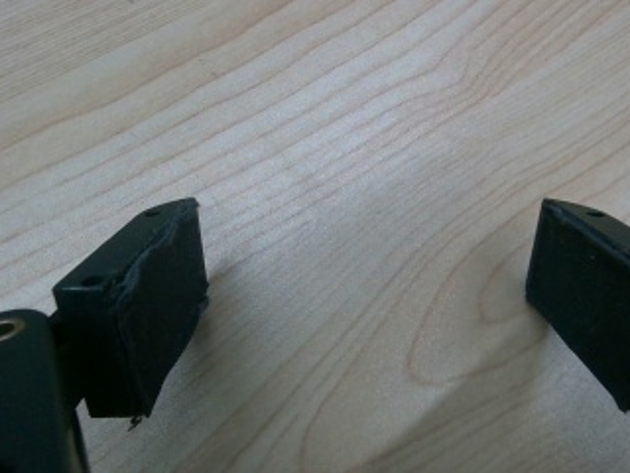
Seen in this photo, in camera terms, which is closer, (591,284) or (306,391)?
(591,284)

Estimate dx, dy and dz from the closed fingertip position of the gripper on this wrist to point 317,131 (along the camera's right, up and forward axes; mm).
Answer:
(-15, 32, 10)

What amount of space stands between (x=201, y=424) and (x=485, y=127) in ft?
0.34

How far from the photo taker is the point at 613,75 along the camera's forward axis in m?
0.13

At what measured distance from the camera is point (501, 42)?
5.24 inches

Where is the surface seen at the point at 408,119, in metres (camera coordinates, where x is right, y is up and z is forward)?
(0.027, 0.034, 0.121)

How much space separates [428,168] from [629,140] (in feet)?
0.19

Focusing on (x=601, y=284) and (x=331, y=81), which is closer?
(x=601, y=284)

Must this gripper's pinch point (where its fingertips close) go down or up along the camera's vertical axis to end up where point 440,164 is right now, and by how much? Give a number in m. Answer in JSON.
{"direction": "up", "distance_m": 0.022}

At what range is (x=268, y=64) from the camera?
13.2 centimetres

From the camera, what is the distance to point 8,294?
0.10 metres

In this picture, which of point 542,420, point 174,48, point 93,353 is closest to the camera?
point 93,353

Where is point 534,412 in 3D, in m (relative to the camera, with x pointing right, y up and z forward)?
(0.047, -0.037, 0.088)

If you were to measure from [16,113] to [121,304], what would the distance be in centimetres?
9.7

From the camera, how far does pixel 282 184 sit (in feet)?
0.37

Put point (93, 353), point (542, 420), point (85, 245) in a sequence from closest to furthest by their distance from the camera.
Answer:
point (93, 353), point (542, 420), point (85, 245)

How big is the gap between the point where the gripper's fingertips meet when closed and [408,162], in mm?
25

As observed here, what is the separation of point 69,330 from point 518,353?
0.09m

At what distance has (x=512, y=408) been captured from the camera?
88 millimetres

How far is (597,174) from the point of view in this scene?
0.11 metres

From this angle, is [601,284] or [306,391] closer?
[601,284]

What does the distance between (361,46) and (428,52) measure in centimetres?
2.1

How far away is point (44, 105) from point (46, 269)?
5.3 cm

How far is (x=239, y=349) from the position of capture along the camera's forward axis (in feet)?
0.32

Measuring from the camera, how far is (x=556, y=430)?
0.09 meters

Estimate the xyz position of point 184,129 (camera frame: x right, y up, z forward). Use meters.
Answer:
(-0.037, 0.030, 0.123)

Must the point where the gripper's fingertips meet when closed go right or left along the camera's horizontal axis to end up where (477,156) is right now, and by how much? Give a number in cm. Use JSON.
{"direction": "right", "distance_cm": 2.9}
